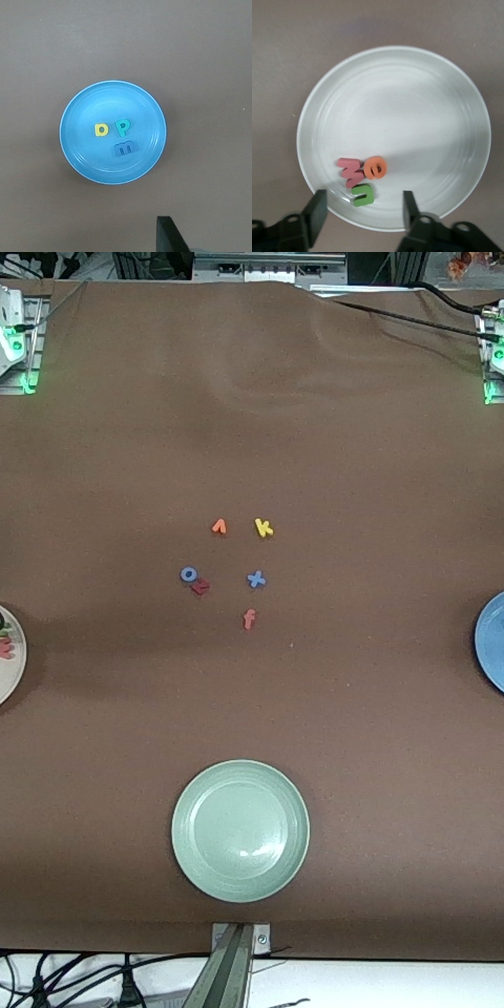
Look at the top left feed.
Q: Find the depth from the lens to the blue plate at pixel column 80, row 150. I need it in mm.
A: approximately 530 millimetres
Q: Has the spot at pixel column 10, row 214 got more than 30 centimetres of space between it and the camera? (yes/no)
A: yes
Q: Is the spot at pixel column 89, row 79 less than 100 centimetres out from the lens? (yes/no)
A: yes
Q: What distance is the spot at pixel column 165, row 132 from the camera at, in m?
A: approximately 0.53 metres
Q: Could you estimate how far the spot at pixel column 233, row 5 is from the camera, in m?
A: approximately 0.52 metres
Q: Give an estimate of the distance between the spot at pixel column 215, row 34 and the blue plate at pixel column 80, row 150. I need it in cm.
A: approximately 33 centimetres
